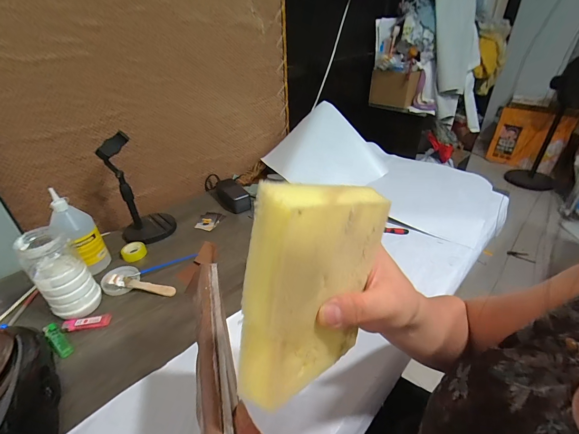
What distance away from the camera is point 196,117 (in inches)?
33.44

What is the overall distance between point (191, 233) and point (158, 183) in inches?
8.18

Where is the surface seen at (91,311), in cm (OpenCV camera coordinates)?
(-37.1, 17.8, 55.0)

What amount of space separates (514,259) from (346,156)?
1.36m

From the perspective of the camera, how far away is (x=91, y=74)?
2.125ft

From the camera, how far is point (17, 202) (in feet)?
2.15

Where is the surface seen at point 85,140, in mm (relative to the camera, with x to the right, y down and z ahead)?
(-484, -181, 695)

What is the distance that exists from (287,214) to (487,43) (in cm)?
176.5

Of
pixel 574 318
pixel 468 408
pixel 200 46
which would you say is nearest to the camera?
pixel 574 318

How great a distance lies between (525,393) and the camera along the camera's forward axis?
21.5cm

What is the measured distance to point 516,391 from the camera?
0.22 m

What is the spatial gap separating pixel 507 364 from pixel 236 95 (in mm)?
888

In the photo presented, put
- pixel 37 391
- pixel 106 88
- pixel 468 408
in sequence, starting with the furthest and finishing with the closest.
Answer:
pixel 106 88
pixel 37 391
pixel 468 408

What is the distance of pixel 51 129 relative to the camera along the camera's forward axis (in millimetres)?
646

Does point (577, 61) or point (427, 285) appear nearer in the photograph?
point (427, 285)

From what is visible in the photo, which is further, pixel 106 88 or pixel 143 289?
pixel 106 88

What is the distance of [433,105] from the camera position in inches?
52.59

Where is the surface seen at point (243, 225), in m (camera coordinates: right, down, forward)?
(-0.124, 0.024, 0.784)

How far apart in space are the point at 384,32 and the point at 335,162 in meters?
0.72

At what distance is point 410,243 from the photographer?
27.74 inches

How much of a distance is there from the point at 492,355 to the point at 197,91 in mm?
857

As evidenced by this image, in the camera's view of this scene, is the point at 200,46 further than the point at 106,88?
Yes

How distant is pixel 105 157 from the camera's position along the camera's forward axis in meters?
0.60
